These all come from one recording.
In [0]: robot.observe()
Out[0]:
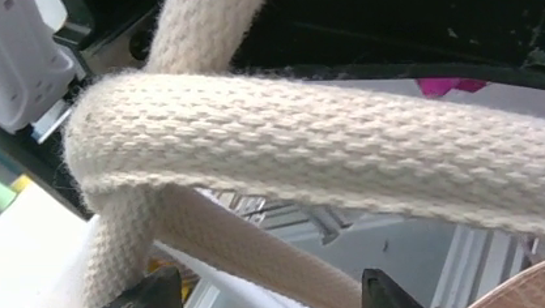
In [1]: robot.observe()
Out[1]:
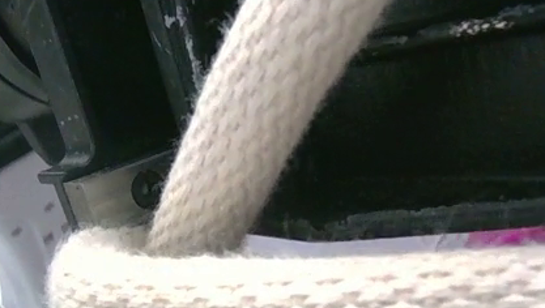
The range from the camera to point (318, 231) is 8 centimeters.
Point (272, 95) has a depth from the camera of 6 centimeters.
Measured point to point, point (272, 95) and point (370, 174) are 3 centimeters apart.
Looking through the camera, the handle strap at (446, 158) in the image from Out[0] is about 7 centimeters away.
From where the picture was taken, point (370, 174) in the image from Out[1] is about 8 centimeters away.
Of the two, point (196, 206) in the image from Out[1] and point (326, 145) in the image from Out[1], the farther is point (326, 145) in the image from Out[1].
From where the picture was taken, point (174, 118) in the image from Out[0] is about 7 centimeters away.
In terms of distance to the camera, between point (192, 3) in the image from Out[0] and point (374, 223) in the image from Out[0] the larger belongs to point (374, 223) in the image from Out[0].
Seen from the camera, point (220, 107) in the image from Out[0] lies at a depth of 7 centimeters.
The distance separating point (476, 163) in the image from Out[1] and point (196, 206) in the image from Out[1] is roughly 4 centimeters.
